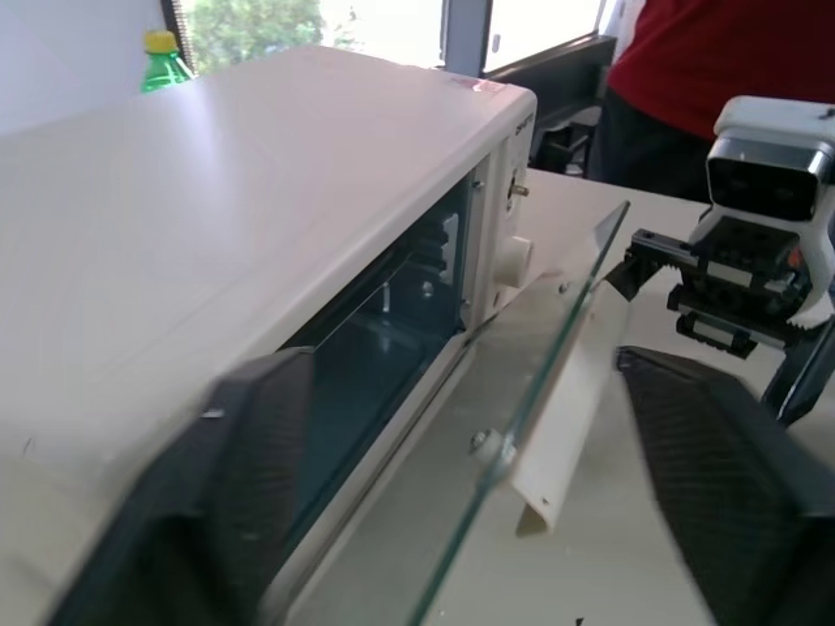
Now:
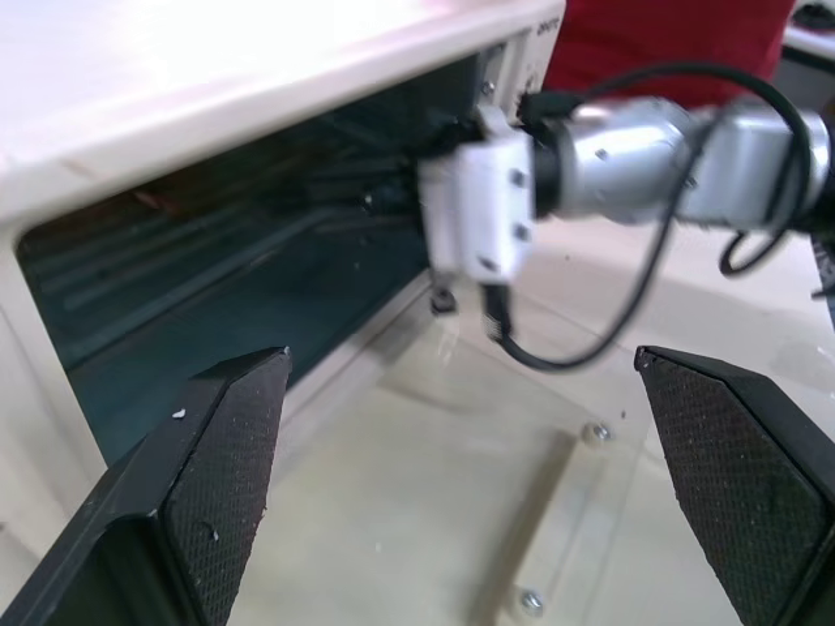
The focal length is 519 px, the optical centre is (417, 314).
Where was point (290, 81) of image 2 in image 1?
[323, 268]
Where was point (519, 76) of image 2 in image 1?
[506, 169]
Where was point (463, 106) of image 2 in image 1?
[460, 204]
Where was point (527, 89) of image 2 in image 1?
[514, 176]
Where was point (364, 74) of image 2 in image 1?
[378, 240]
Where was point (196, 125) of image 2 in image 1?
[262, 334]
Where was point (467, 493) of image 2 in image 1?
[513, 549]
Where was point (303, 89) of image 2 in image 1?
[334, 272]
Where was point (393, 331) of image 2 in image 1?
[425, 406]
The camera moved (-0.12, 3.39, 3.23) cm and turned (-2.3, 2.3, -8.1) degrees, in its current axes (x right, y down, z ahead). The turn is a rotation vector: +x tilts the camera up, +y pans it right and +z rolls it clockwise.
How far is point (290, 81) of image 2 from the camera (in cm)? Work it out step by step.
In image 1: (323, 268)
Lens distortion: small
Corrected for the turn = (323, 268) rotated by (2.3, -2.3, 8.1) degrees = (310, 232)
Disparity in y = 232 - 81 = 151 px
Pixels from centre = 232 - 314 = -82 px
Depth = (focal length · move down - pixels from centre · move ahead) / disparity = (519 · 3.39 - (-82) · 3.23) / 151 = (1759.41 - (-264.86)) / 151 = 2024.27 / 151 = 13.4 cm
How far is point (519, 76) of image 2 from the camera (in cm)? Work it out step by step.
In image 1: (506, 169)
Lens distortion: small
Corrected for the turn = (506, 169) rotated by (2.3, -2.3, 8.1) degrees = (507, 160)
Disparity in y = 160 - 76 = 84 px
Pixels from centre = 160 - 314 = -154 px
Depth = (focal length · move down - pixels from centre · move ahead) / disparity = (519 · 3.39 - (-154) · 3.23) / 84 = (1759.41 - (-497.42)) / 84 = 2256.83 / 84 = 26.9 cm
